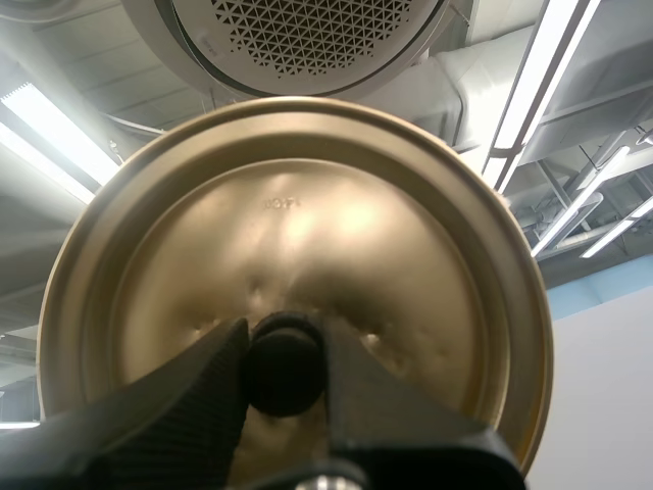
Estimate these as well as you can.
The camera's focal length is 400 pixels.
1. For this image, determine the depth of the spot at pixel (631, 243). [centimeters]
~485.4 cm
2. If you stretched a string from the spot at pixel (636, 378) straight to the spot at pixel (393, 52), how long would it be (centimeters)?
~46.5 cm
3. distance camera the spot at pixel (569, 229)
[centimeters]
~435.4 cm
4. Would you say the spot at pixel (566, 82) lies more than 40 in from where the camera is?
yes
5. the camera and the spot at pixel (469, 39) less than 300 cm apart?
yes
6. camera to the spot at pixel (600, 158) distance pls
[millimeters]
~3200 mm
